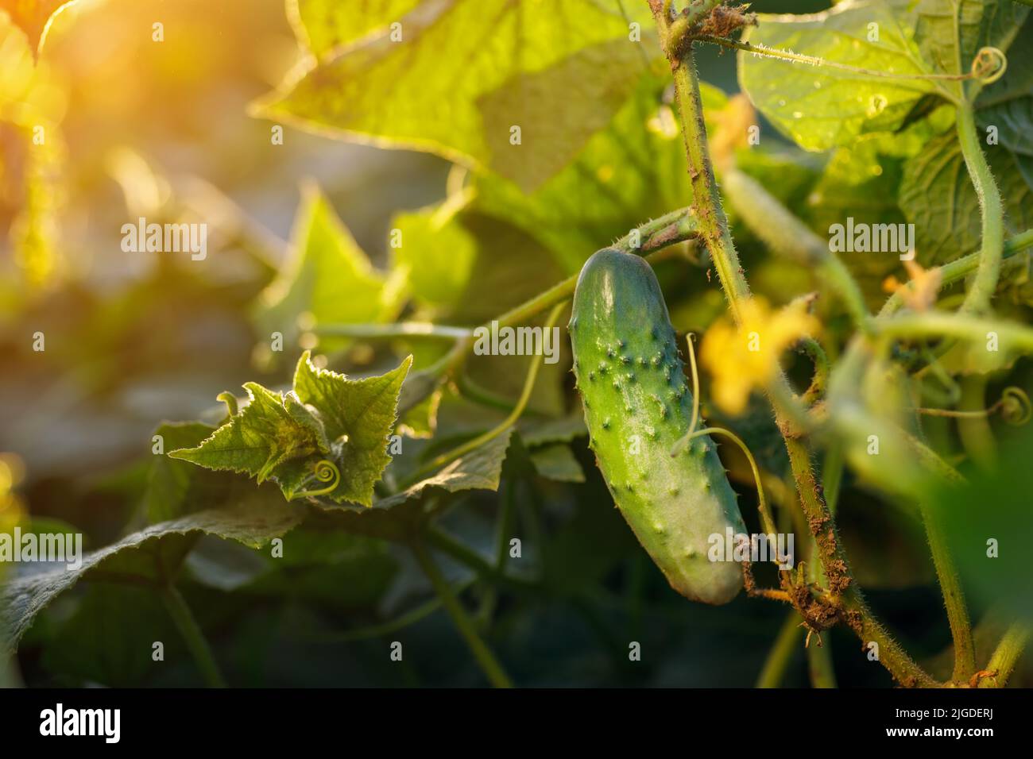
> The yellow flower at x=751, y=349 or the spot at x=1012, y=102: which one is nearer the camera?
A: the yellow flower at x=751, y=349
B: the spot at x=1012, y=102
A: the yellow flower at x=751, y=349
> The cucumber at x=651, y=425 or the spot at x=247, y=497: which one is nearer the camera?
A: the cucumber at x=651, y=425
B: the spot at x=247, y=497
A: the cucumber at x=651, y=425
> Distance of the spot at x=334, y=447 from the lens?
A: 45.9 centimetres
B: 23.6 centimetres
A: 45.9 centimetres
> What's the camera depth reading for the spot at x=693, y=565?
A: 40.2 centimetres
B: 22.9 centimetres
A: 40.2 centimetres
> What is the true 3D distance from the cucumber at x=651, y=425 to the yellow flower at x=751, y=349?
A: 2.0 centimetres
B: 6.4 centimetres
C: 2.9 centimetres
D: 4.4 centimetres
D: 4.4 centimetres
